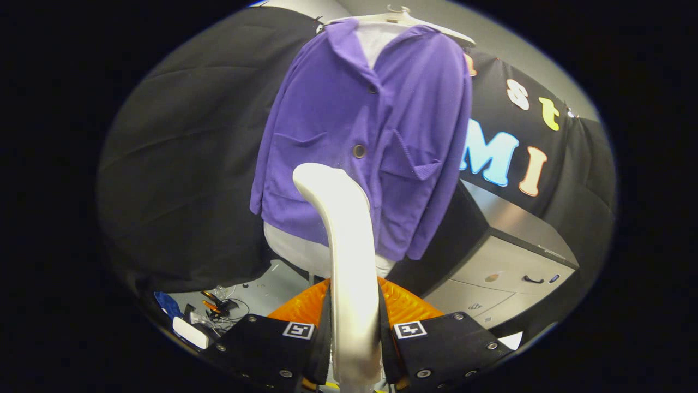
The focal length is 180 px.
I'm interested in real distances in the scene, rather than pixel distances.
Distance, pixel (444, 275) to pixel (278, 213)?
383 mm
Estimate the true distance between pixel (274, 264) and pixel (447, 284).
1095 mm
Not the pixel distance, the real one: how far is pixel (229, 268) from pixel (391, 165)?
1077 mm
